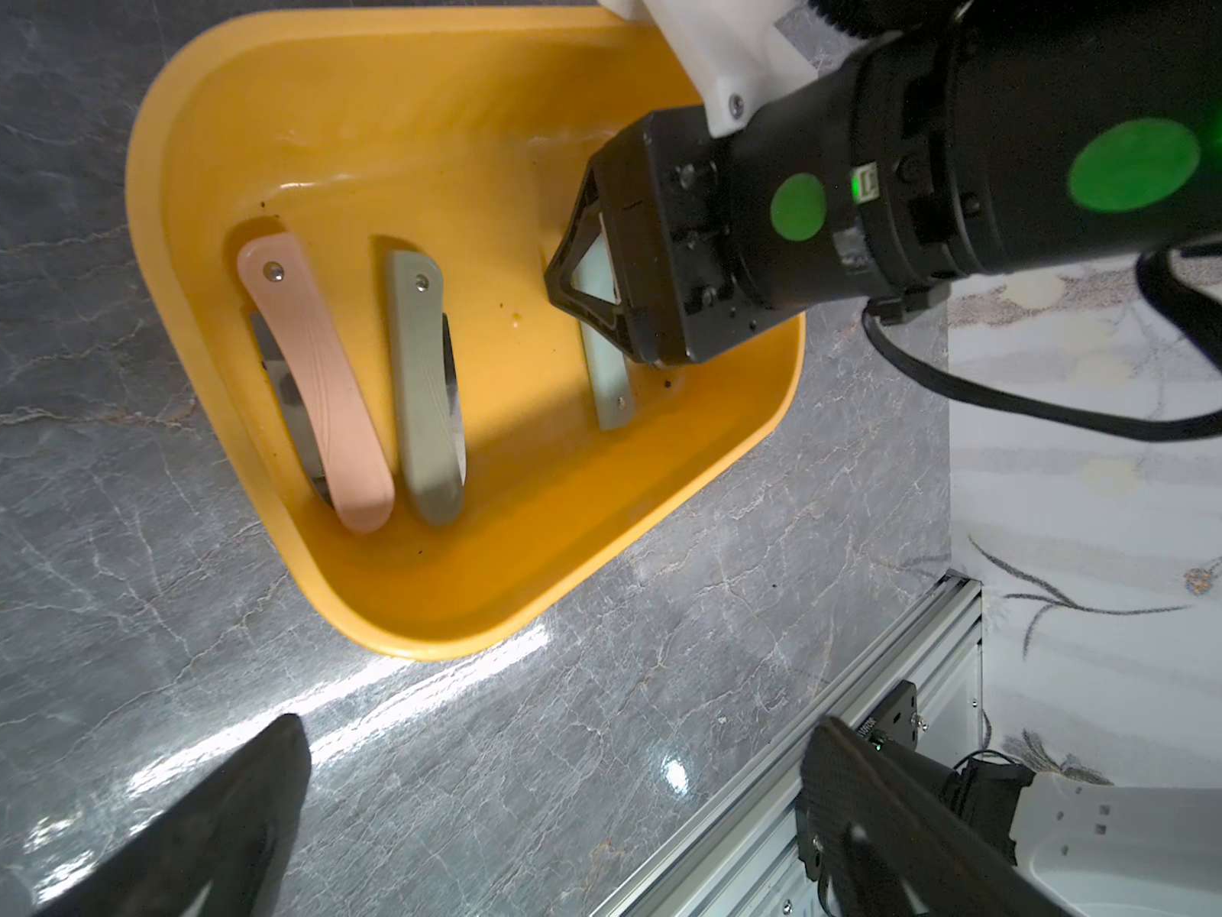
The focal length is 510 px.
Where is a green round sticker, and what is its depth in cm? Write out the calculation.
Pixel: (1136, 163)
Opposite edges: (1117, 125), (1147, 205)
Size in the image = √((1147 - 1117)² + (205 - 125)²) = 85 px
Physical size ≈ 1.4 cm
Depth = focal length × physical size / size in the image = 510 × 1.4 / 85 = 8.4 cm
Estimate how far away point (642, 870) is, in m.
0.31
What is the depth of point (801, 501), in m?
0.39
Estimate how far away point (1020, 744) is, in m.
0.62
